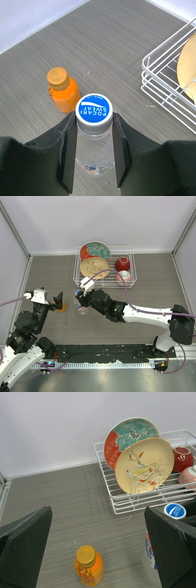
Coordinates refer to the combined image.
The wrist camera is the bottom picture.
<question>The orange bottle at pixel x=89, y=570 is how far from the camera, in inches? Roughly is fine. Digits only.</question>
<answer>13</answer>
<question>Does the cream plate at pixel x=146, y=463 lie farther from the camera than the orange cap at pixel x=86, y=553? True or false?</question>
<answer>True</answer>
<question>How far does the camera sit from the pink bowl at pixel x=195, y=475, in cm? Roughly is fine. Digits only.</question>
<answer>52</answer>
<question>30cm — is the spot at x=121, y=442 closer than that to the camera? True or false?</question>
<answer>False</answer>
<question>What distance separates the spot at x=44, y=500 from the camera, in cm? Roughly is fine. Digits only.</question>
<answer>59</answer>
